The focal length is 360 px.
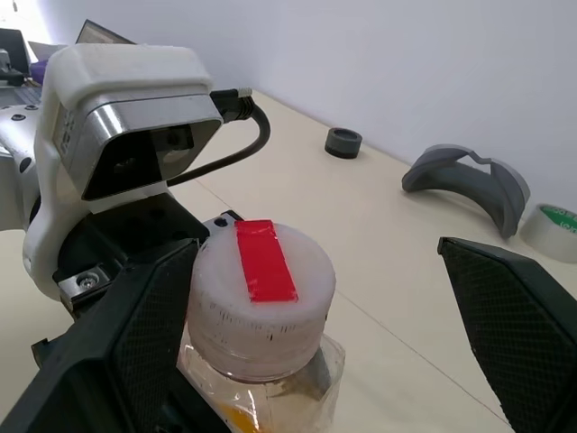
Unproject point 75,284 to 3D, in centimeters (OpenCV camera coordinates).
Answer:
(-7.0, 2.3, 11.6)

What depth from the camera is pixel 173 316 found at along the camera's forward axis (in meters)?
0.079

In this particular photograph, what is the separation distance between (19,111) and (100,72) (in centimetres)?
12.1

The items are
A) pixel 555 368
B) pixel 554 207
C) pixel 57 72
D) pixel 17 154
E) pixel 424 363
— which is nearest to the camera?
pixel 555 368

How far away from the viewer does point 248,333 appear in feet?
0.297

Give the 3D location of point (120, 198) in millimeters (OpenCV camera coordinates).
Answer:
(-63, -7, 135)

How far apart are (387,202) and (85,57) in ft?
1.548

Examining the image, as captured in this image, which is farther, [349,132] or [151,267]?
[349,132]

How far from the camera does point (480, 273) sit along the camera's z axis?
0.082 metres

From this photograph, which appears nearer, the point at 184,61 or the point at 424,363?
the point at 184,61

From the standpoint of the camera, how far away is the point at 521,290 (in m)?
0.068

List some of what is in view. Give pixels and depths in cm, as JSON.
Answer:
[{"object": "red-and-white cap", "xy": [262, 284], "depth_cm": 9.6}]

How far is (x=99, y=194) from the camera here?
0.114m

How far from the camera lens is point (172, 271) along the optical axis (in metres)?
0.079

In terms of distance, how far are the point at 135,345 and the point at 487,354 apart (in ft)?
0.242

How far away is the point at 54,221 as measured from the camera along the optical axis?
4.98 inches

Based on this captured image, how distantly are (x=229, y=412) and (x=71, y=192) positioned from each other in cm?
8.8

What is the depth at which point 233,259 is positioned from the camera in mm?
102
